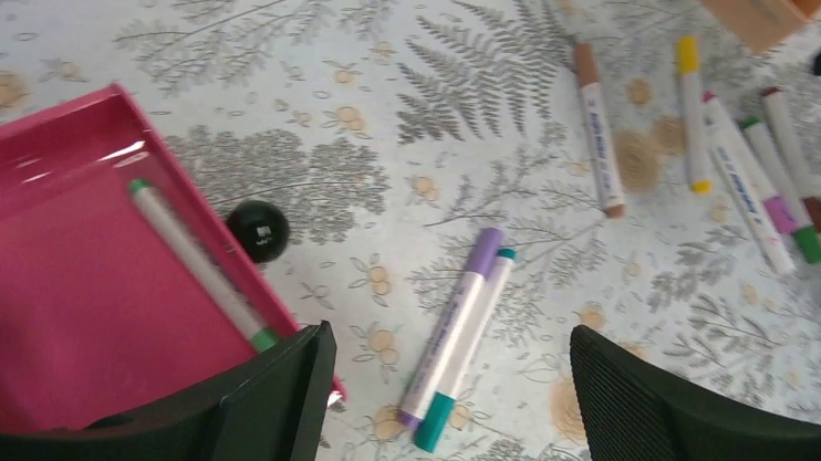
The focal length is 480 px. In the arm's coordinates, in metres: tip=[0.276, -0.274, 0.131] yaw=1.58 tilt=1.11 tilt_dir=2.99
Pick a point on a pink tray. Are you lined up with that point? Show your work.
Pink tray: pixel (110, 332)
Going straight down, the gripper lands at: (384, 347)
Error right in the picture ≈ -0.128 m
Error up in the picture ≈ 0.004 m
Picture right, in the arm's axes = (cos(yaw), sin(yaw)) = (cos(1.58), sin(1.58)) = (-0.009, 1.000)
Picture up, in the arm's axes = (-sin(yaw), cos(yaw)) = (-1.000, -0.009)
Move = error right × picture right + error up × picture up = -0.128 × (-0.009, 1.000) + 0.004 × (-1.000, -0.009) = (-0.003, -0.128) m
Target = tip + move = (0.276, -0.274) + (-0.003, -0.128) = (0.273, -0.402) m
Length of the move = √((-0.003)² + (-0.128)²) = 0.128 m
Lined up (within 0.02 m)? 0.128 ≥ 0.02, so no
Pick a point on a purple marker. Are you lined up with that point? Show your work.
Purple marker: pixel (455, 317)
Going straight down, the gripper lands at: (384, 347)
Error right in the picture ≈ 0.037 m
Error up in the picture ≈ 0.017 m
Picture right, in the arm's axes = (cos(yaw), sin(yaw)) = (cos(1.58), sin(1.58)) = (-0.009, 1.000)
Picture up, in the arm's axes = (-sin(yaw), cos(yaw)) = (-1.000, -0.009)
Move = error right × picture right + error up × picture up = 0.037 × (-0.009, 1.000) + 0.017 × (-1.000, -0.009) = (-0.017, 0.037) m
Target = tip + move = (0.276, -0.274) + (-0.017, 0.037) = (0.259, -0.237) m
Length of the move = √((-0.017)² + 0.037²) = 0.041 m
Lined up (within 0.02 m)? 0.041 ≥ 0.02, so no
